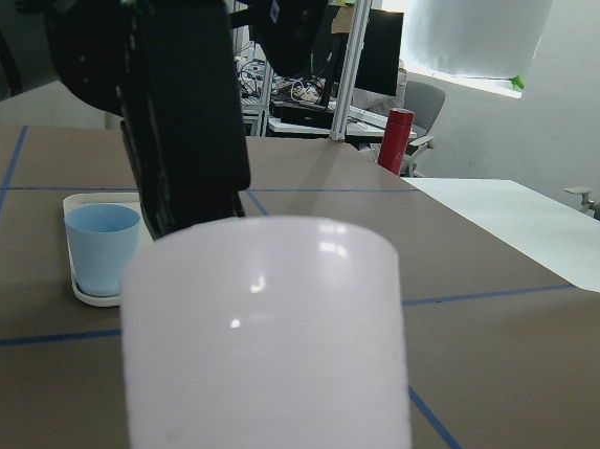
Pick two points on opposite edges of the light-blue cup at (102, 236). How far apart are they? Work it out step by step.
Physical size ≈ 10.2 cm
Opposite edges: (102, 204), (102, 296)
Size in pixels = 296 − 204 = 92 px
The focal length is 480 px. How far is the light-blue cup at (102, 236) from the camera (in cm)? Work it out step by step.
Distance from the camera = focal length × physical size ÷ size in pixels = 480 × 10.2 ÷ 92 = 53.2 cm
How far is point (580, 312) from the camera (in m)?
0.654
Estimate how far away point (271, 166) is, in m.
1.057
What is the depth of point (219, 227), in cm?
11.8
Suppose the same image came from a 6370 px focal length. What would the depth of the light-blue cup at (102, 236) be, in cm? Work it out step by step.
Distance from the camera = focal length × physical size ÷ size in pixels = 6370 × 10.2 ÷ 92 = 706.2 cm
